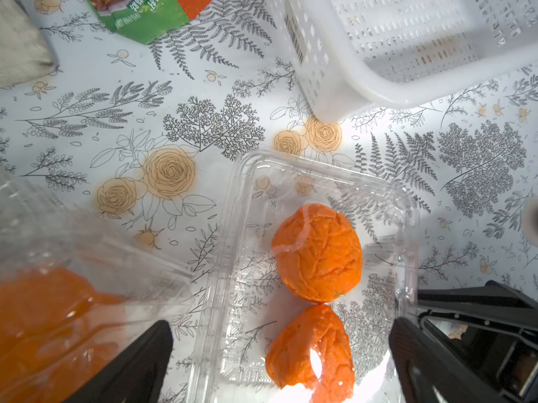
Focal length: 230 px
Operator: Along the gripper's pointing direction, would the barcode sticker seen at (289, 18) lie beyond a 11 inches advance?
Robot: No
Operator: How far am I from the white basket seen at (392, 53), measured at the fingertips? (in inches) Roughly is fine. Tell me briefly.
Robot: 12 inches away.
Operator: Would moving the gripper 1.6 inches in its pointing direction leave it still before the container seen at (251, 304)?
Robot: Yes
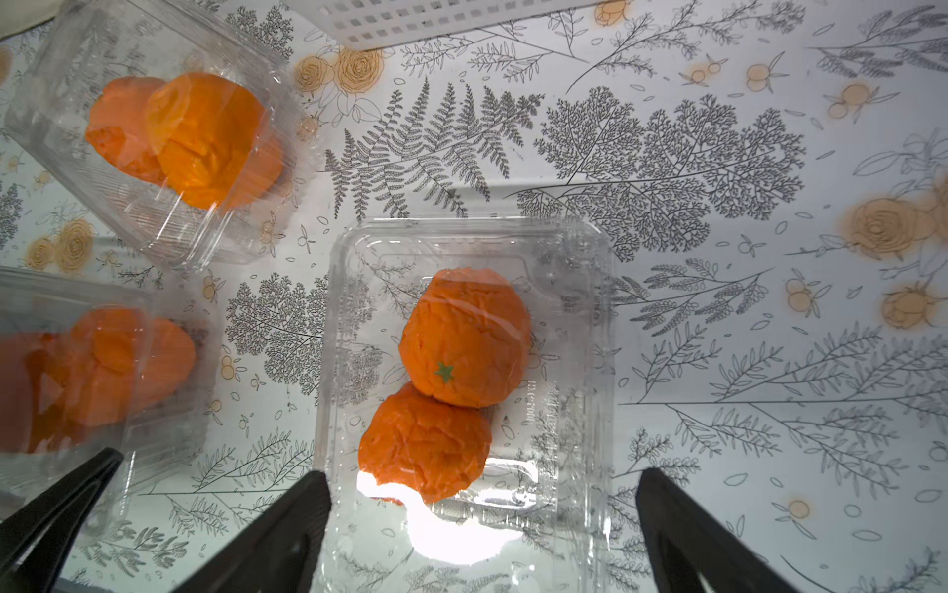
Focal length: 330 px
Operator: Along the gripper's pointing direction, would the container seen at (515, 534) lie beyond a 0.9 inches advance?
Robot: Yes
Operator: How far am I from the white perforated basket seen at (363, 23), measured at the fingertips? (in inches) Roughly is fine. Tell me briefly.
Robot: 10 inches away.
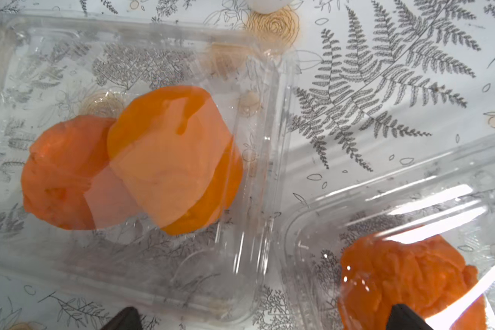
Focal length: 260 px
Operator: Along the gripper's pointing direction, would the container seen at (66, 67) lie beyond a 10 inches advance?
Robot: No
